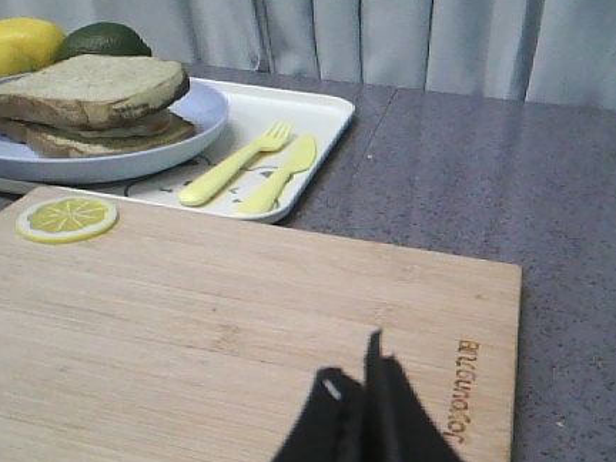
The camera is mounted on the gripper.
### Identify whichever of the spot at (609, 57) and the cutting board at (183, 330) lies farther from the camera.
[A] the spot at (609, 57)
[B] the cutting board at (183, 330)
A

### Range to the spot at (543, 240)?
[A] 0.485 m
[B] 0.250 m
A

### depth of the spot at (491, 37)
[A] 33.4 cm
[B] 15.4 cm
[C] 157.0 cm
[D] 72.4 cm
D

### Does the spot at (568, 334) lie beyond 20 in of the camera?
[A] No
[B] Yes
A

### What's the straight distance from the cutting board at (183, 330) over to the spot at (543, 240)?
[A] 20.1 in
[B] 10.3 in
B

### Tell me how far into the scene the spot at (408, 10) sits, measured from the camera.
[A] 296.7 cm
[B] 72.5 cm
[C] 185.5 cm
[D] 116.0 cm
B

